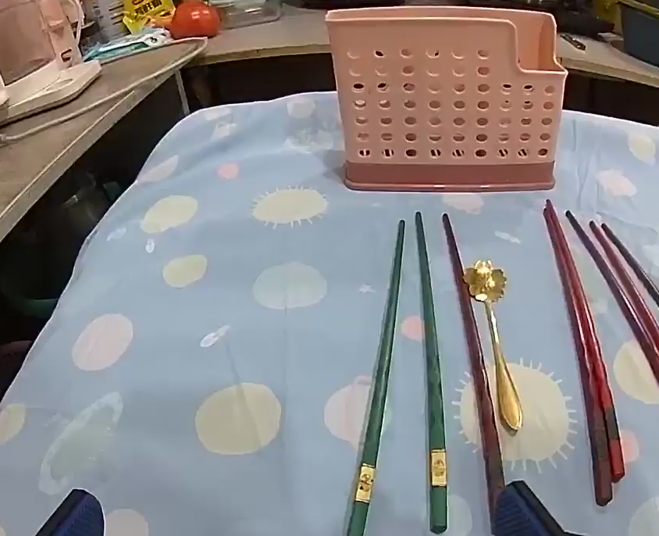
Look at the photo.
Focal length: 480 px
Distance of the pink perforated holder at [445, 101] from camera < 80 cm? yes
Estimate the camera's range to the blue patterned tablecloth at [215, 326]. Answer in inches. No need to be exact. about 11 in
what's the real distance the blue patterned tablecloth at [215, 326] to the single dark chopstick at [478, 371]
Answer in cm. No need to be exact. about 16 cm
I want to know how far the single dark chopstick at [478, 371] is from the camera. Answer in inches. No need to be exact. about 10 in
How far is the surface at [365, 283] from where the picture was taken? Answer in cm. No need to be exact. about 31 cm
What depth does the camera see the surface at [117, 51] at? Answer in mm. about 748 mm
